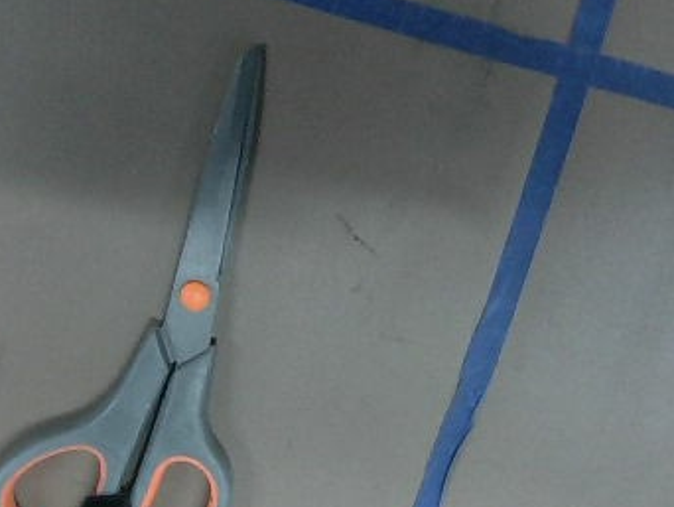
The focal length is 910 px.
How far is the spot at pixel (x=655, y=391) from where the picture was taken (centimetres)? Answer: 30 cm.
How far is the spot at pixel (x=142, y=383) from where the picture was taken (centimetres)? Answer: 30 cm.
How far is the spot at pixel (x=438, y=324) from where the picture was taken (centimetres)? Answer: 30 cm.
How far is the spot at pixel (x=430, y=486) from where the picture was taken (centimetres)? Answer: 31 cm.
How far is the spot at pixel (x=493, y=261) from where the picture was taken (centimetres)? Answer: 29 cm.
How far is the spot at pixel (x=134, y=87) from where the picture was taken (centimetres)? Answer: 28 cm.
